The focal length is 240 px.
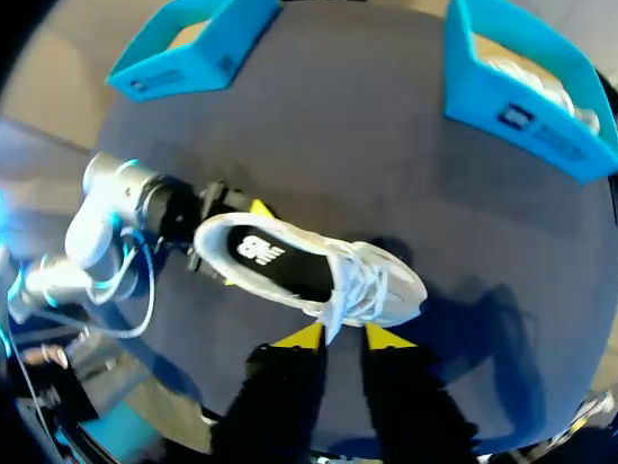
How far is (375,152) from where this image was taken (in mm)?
328

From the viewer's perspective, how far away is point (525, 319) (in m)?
0.256

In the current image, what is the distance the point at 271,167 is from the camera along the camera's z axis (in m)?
0.359

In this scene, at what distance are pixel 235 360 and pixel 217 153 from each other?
1.171ft

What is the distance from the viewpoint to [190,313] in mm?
374

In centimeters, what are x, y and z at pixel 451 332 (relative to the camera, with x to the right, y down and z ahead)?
(21.1, 15.4, 28.6)

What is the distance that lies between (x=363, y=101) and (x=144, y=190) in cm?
36.0

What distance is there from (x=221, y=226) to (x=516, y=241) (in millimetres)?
432

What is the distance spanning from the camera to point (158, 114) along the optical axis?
437mm

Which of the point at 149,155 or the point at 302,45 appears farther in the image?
the point at 149,155

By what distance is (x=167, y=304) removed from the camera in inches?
15.25

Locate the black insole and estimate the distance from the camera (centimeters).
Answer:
(267, 261), 30.8 centimeters

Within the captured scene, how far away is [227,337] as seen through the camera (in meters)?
0.356

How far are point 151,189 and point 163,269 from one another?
0.188 m

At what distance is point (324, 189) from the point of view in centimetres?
34.0

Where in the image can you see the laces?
(363, 291)

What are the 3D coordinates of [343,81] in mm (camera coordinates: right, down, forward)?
(51, -260, 347)

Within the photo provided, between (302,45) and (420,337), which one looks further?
(302,45)

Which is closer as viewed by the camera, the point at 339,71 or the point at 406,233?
the point at 406,233
